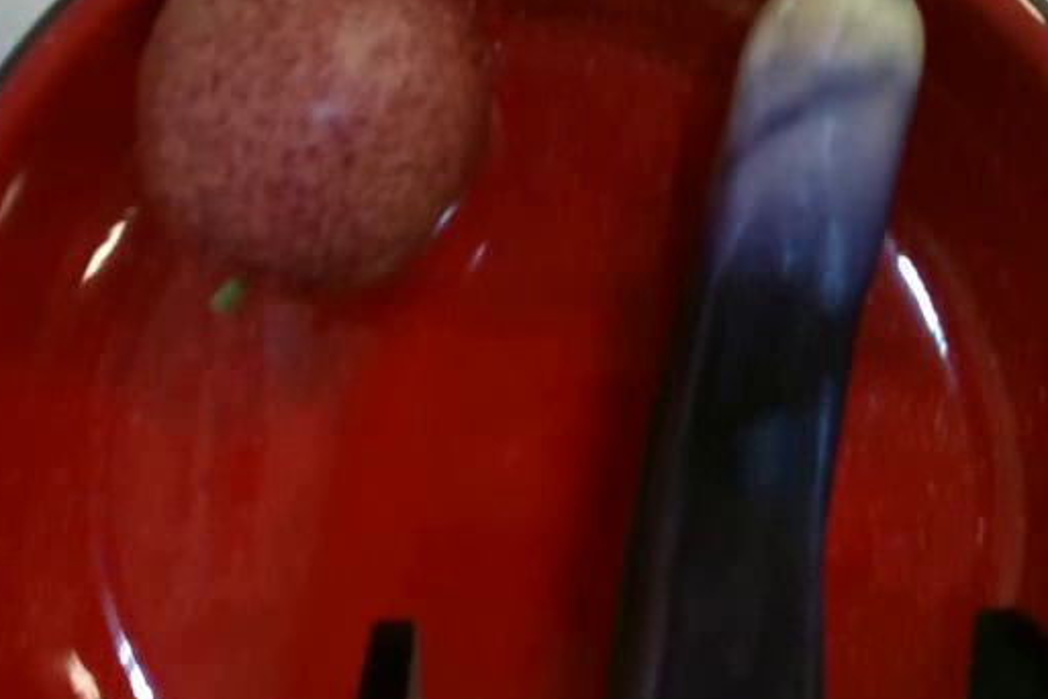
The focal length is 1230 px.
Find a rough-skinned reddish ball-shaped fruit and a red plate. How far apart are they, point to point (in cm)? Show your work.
Rough-skinned reddish ball-shaped fruit: pixel (311, 86), depth ≈ 19.7 cm
Red plate: pixel (154, 505), depth ≈ 26.1 cm
Gap across the image ≈ 8.1 cm
Depth gap = 26.1 - 19.7 = 6.4 cm
Straight-line distance = sqrt(gap across the image^2 + depth gap^2) = sqrt(8.1^2 + 6.4^2) = 10.3 cm
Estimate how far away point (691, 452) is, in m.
0.22
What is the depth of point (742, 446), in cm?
21.9
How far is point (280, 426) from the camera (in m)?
0.26
